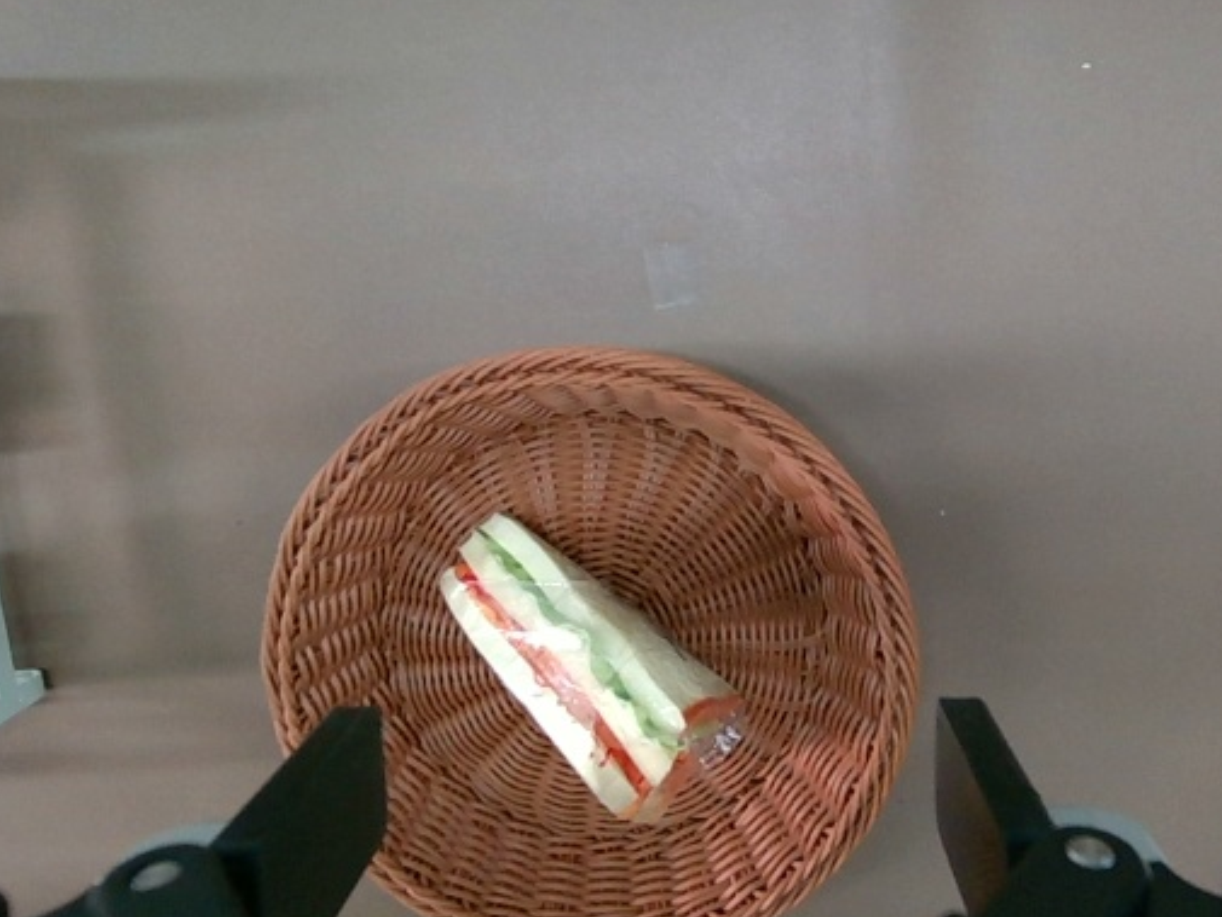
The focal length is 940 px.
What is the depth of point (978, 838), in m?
0.114
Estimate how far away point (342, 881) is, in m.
0.119
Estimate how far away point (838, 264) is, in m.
0.454
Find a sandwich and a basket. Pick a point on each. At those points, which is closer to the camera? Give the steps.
Sandwich: pixel (586, 664), depth ~ 38.1 cm
Basket: pixel (332, 531), depth ~ 42.6 cm
Comparison: 38.1 < 42.6
Answer: sandwich
